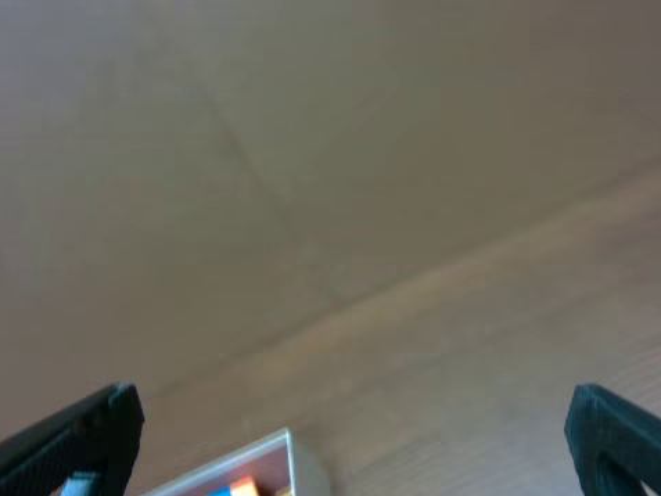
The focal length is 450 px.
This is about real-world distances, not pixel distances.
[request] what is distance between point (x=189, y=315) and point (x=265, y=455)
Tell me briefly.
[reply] Point (x=189, y=315) and point (x=265, y=455) are 27.9 cm apart.
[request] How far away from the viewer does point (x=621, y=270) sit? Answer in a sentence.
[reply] The distance between the camera and point (x=621, y=270) comes out to 52.5 cm.
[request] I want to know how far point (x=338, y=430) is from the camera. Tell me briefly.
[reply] The distance between the lens and point (x=338, y=430) is 55.3 cm.
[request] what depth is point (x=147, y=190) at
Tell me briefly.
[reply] Point (x=147, y=190) appears at a camera distance of 57.0 cm.
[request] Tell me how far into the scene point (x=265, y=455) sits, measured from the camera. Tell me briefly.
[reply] The z-distance from the camera to point (x=265, y=455) is 47.5 cm.
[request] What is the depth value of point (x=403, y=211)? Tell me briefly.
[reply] The depth at point (x=403, y=211) is 62.4 cm.
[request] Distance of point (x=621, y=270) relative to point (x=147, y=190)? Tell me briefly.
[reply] The distance from point (x=147, y=190) to point (x=621, y=270) is 58.9 cm.
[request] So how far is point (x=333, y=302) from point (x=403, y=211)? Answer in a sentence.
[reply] The vector from point (x=333, y=302) to point (x=403, y=211) has a length of 18.4 cm.
